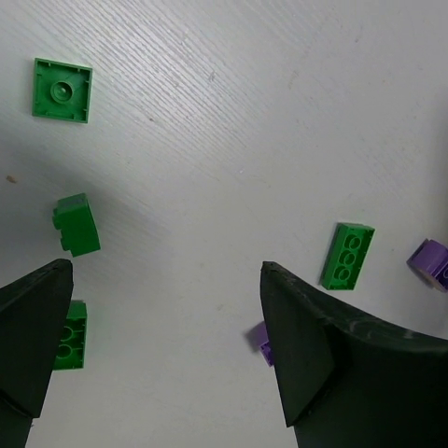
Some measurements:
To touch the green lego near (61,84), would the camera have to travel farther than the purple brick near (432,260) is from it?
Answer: no
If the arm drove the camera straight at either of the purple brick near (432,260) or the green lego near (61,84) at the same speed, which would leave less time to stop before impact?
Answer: the green lego
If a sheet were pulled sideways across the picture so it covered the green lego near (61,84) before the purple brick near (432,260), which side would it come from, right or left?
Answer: left
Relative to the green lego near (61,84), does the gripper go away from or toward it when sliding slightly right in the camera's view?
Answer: away from
